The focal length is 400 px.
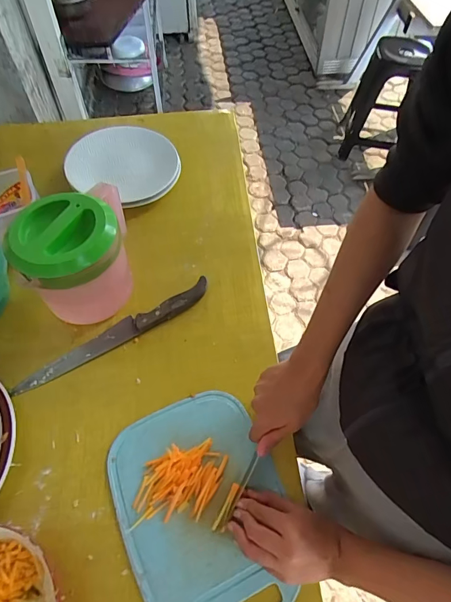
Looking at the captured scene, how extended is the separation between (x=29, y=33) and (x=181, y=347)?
1.064 meters

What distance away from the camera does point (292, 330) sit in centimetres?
150.6

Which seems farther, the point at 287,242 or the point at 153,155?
the point at 287,242

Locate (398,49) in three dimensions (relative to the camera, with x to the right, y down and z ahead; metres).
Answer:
(0.794, -1.149, 1.742)

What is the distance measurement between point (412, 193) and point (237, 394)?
32.9 centimetres

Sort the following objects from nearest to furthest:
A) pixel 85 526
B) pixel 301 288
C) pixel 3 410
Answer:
1. pixel 85 526
2. pixel 3 410
3. pixel 301 288

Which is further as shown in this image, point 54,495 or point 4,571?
point 54,495

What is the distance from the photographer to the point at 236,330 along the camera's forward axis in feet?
1.957

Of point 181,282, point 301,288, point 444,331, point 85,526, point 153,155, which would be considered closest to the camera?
point 444,331

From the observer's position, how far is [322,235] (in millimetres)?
1778

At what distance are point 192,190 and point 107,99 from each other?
6.386 feet

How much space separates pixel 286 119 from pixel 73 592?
2.384m

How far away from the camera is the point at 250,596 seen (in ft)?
1.414

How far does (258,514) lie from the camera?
438mm

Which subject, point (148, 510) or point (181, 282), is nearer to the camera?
point (148, 510)

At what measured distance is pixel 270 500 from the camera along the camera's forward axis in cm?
45.8

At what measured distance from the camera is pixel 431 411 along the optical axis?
0.314m

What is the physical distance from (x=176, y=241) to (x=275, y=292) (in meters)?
0.952

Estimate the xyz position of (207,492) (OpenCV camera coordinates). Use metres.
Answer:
(-0.020, 0.223, 0.477)

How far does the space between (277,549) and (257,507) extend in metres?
0.048

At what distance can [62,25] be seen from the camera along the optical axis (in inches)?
45.53

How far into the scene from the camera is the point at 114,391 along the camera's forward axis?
0.545m

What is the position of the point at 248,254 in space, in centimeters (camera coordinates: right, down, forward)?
(3.9, -7.9, 66.6)
